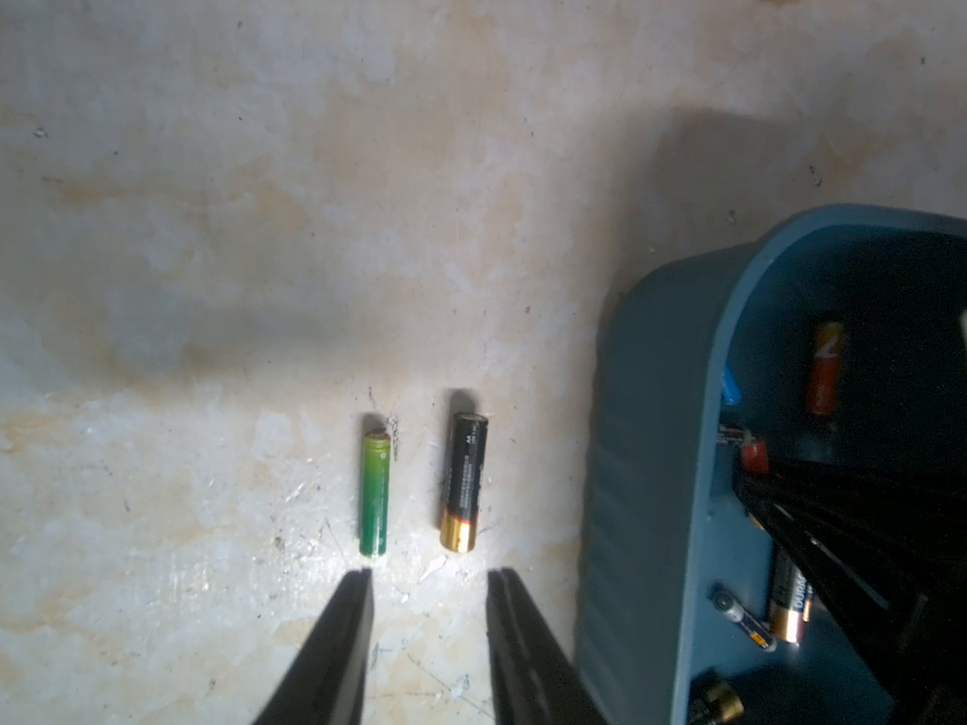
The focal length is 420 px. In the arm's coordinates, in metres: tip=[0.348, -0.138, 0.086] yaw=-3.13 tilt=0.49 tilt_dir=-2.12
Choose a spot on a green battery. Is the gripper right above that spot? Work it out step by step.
Green battery: pixel (374, 500)
Spot straight below the gripper: (393, 486)
Offset right in the image ≈ -0.007 m
Offset up in the image ≈ -0.003 m
Image right, in the arm's axes = (cos(yaw), sin(yaw)) = (cos(-3.13), sin(-3.13)) = (-1.000, -0.012)
Image up, in the arm's axes = (-sin(yaw), cos(yaw)) = (0.012, -1.000)
Move = offset right × image right + offset up × image up = -0.007 × (-1.000, -0.012) + (-0.003) × (0.012, -1.000) = (0.007, 0.003) m
New position = tip + move = (0.348, -0.138) + (0.007, 0.003) = (0.355, -0.135) m
Distance to move = √(0.007² + 0.003²) = 0.008 m
Lined up (within 0.02 m)? 0.008 < 0.02, so yes
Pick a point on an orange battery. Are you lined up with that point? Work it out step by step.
Orange battery: pixel (828, 336)
Spot straight below the gripper: (393, 486)
Offset right in the image ≈ 0.213 m
Offset up in the image ≈ 0.052 m
Image right, in the arm's axes = (cos(yaw), sin(yaw)) = (cos(-3.13), sin(-3.13)) = (-1.000, -0.012)
Image up, in the arm's axes = (-sin(yaw), cos(yaw)) = (0.012, -1.000)
Move = offset right × image right + offset up × image up = 0.213 × (-1.000, -0.012) + 0.052 × (0.012, -1.000) = (-0.212, -0.055) m
New position = tip + move = (0.348, -0.138) + (-0.212, -0.055) = (0.136, -0.193) m
Distance to move = √((-0.212)² + (-0.055)²) = 0.219 m
Lined up (within 0.02 m)? 0.219 ≥ 0.02, so no
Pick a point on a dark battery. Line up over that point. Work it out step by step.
Dark battery: pixel (470, 427)
Spot straight below the gripper: (393, 486)
Offset right in the image ≈ 0.028 m
Offset up in the image ≈ 0.021 m
Image right, in the arm's axes = (cos(yaw), sin(yaw)) = (cos(-3.13), sin(-3.13)) = (-1.000, -0.012)
Image up, in the arm's axes = (-sin(yaw), cos(yaw)) = (0.012, -1.000)
Move = offset right × image right + offset up × image up = 0.028 × (-1.000, -0.012) + 0.021 × (0.012, -1.000) = (-0.028, -0.021) m
New position = tip + move = (0.348, -0.138) + (-0.028, -0.021) = (0.320, -0.159) m
Distance to move = √((-0.028)² + (-0.021)²) = 0.035 m
Already lined up (within 0.02 m)? 0.035 ≥ 0.02, so no
